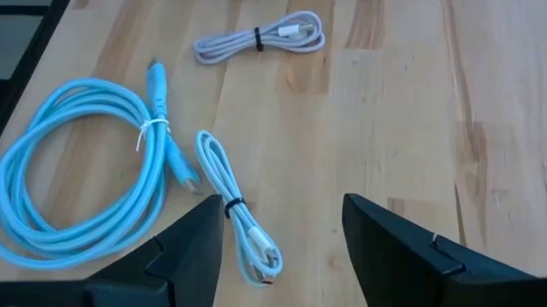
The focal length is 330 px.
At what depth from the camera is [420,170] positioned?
0.765ft

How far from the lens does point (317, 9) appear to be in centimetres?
30.6

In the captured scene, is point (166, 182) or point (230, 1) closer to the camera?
point (166, 182)

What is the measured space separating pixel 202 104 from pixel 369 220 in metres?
0.205

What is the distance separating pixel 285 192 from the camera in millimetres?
234

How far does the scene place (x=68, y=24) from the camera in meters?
0.326

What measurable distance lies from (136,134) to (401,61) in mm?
220

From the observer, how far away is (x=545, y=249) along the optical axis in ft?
0.676

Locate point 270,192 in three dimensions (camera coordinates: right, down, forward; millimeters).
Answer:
(-2, 28, 234)

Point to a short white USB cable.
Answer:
(236, 219)

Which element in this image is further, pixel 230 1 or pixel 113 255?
pixel 230 1

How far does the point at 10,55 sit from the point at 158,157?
23.2 cm

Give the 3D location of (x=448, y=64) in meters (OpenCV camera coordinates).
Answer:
(0.138, -0.070, 0.269)

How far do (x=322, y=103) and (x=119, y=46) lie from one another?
0.197 meters

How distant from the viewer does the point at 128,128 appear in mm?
267

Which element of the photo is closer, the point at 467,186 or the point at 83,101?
the point at 467,186

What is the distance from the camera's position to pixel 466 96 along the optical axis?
25.5cm

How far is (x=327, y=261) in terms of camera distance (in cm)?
21.2
